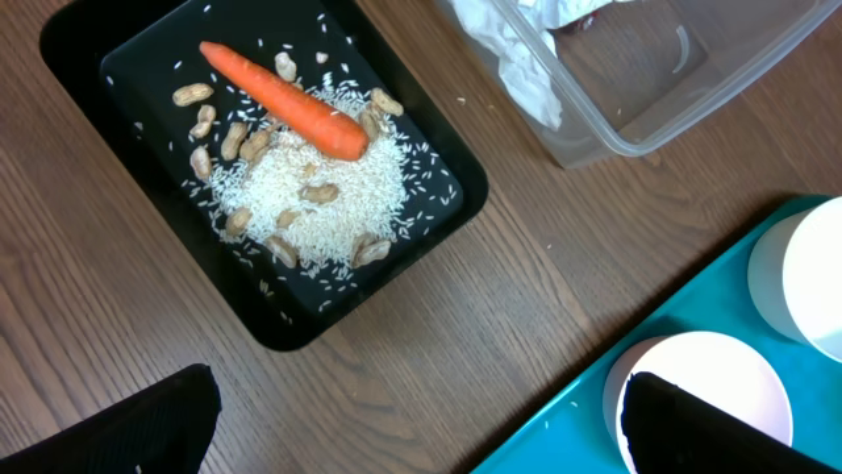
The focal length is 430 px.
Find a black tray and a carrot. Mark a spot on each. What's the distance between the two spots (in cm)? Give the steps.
Black tray: pixel (88, 33), depth ≈ 29.5 cm
Carrot: pixel (329, 129), depth ≈ 28.7 cm
Offset in the image plane ≈ 18.4 cm
Depth offset = 29.5 - 28.7 = 0.8 cm
Straight-line distance = sqrt(offset in the image plane^2 + depth offset^2) = sqrt(18.4^2 + 0.8^2) = 18.4 cm
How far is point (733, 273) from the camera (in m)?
0.331
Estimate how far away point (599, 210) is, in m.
0.333
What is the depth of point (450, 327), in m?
0.320
